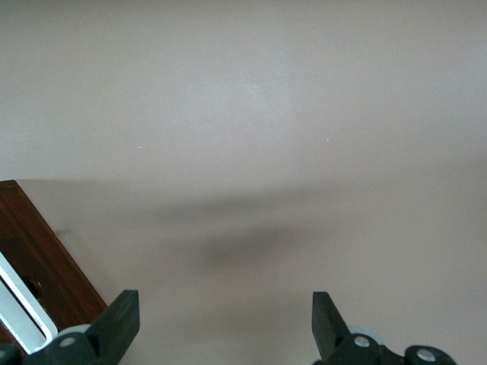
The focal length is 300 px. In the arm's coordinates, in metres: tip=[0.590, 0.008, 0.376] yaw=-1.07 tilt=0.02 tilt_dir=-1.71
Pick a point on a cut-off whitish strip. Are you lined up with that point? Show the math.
Cut-off whitish strip: pixel (23, 308)
Spot straight below the gripper: (235, 177)
Error right in the image ≈ -0.287 m
Error up in the image ≈ -0.149 m
Image right, in the arm's axes = (cos(yaw), sin(yaw)) = (cos(-1.07), sin(-1.07)) = (0.480, -0.877)
Image up, in the arm's axes = (-sin(yaw), cos(yaw)) = (0.877, 0.480)
Move = error right · image right + error up · image up = -0.287 · (0.480, -0.877) + (-0.149) · (0.877, 0.480) = (-0.268, 0.180) m
Goal = tip + move = (0.590, 0.008) + (-0.268, 0.180) = (0.322, 0.188) m
Distance to move = √((-0.268)² + 0.180²) = 0.323 m
Lined up (within 0.02 m)? 0.323 ≥ 0.02, so no
